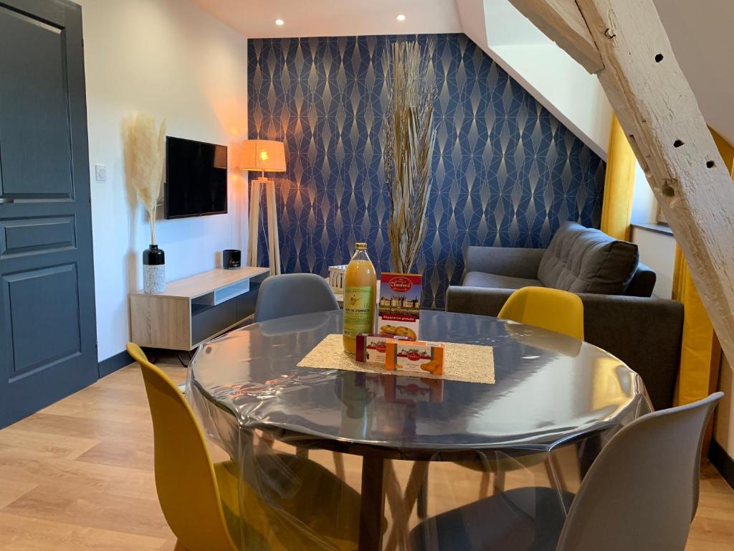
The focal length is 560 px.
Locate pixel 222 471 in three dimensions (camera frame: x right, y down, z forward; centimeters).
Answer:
(-36, 49, 141)

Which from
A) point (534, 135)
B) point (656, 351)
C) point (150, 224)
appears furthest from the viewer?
point (534, 135)

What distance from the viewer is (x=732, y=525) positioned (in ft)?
6.85

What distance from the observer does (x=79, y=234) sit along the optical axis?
321cm

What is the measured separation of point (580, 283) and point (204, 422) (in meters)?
2.31

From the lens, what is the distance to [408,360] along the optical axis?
1.42 m

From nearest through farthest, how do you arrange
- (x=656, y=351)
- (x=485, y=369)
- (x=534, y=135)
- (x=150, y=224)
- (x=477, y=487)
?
(x=477, y=487) → (x=485, y=369) → (x=656, y=351) → (x=150, y=224) → (x=534, y=135)

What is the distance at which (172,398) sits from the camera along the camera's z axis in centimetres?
113

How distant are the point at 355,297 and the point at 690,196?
945 mm

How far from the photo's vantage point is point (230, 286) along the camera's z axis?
445cm

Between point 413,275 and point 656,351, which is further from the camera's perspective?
point 656,351

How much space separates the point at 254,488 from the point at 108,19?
3.30m

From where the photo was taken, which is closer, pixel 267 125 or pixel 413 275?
pixel 413 275

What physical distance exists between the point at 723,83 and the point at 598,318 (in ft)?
3.87

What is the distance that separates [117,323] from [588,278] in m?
2.87

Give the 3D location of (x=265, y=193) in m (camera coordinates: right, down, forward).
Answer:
(-1.01, -0.82, 5.61)

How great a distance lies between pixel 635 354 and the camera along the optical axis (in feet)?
9.18

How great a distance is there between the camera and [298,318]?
200cm

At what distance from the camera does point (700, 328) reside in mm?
2611

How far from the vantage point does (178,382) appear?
3.39 m

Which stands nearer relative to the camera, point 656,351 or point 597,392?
point 597,392

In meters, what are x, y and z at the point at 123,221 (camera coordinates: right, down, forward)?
(-1.57, -0.35, 3.64)

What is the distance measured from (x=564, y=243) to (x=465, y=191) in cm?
135
